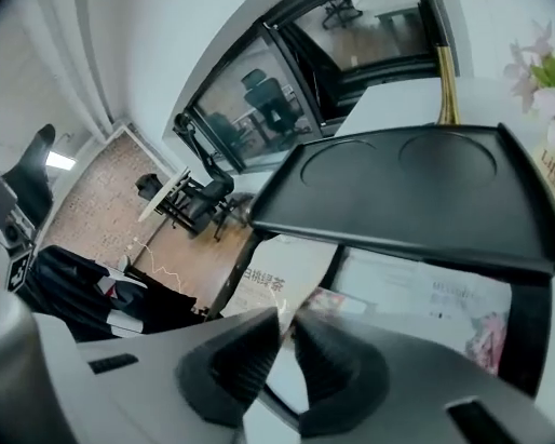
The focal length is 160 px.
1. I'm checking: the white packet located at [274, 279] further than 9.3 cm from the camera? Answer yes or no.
Yes.
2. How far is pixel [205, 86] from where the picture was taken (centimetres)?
Maybe 134.5 cm.
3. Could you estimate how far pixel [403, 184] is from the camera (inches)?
Around 3.9 in.
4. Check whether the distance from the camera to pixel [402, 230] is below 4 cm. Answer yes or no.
No.
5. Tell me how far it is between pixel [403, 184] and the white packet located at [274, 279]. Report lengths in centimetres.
It's about 12.4 cm.
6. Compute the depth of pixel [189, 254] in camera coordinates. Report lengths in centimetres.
Maybe 194.6 cm.
